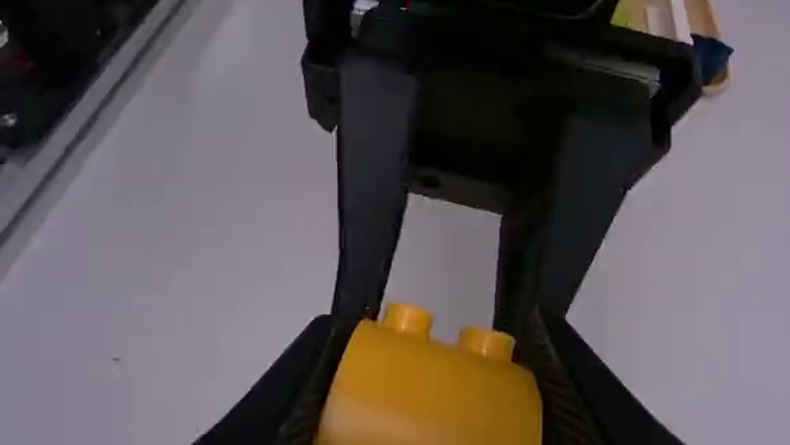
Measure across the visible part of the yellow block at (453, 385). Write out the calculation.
Real size ≈ 3.2 cm
Edge pixels: (331, 385), (536, 385)
Size in the image = 536 - 331 = 205 px
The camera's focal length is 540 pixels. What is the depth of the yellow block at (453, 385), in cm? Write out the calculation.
Depth = focal length × real size / size in the image = 540 × 3.2 / 205 = 8.4 cm
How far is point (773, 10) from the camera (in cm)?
56.5
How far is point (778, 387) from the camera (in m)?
0.32
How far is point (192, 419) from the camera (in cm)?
29.2
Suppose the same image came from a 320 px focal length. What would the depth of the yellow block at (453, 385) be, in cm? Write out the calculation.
Depth = focal length × real size / size in the image = 320 × 3.2 / 205 = 5.0 cm
